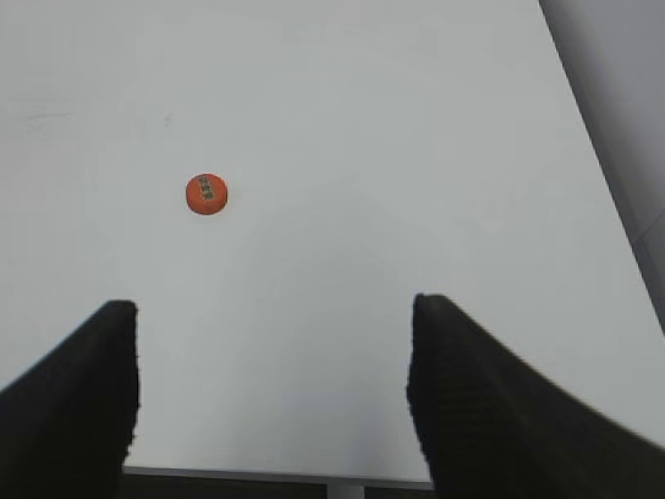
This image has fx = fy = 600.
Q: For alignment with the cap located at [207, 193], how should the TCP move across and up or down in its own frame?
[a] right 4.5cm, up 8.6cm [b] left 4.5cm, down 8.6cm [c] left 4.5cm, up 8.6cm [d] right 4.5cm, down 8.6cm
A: [b]
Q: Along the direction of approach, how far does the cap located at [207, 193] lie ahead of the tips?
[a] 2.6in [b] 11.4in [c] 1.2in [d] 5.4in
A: [b]
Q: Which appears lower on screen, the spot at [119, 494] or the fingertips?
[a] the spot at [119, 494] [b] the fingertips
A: [a]
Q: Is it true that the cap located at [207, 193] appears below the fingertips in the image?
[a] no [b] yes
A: [a]
